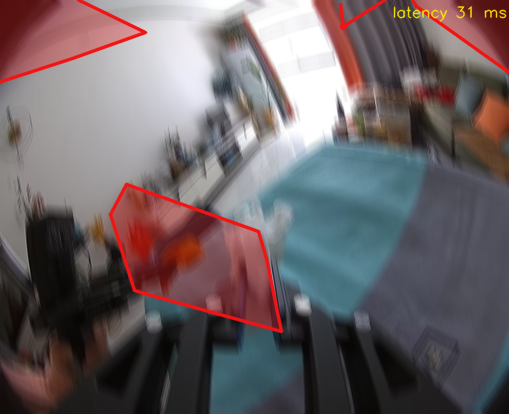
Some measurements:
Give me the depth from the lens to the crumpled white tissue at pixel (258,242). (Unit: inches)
The depth is 4.9 inches.
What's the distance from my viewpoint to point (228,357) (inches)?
The camera is 5.2 inches from point (228,357).
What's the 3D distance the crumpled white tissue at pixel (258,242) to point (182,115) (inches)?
Around 91.8 inches.
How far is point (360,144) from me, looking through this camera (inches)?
Approximately 11.0 inches.
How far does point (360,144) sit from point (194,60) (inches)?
Just about 113.4 inches.
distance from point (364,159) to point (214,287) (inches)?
Somewhere around 10.5 inches.
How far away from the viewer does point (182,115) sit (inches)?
It's about 75.2 inches away.
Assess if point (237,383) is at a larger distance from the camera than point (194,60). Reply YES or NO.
NO
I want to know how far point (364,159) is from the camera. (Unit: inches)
Somewhere near 9.8 inches.
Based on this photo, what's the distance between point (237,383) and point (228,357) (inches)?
Just about 0.9 inches.
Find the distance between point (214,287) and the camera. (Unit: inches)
7.8 inches.
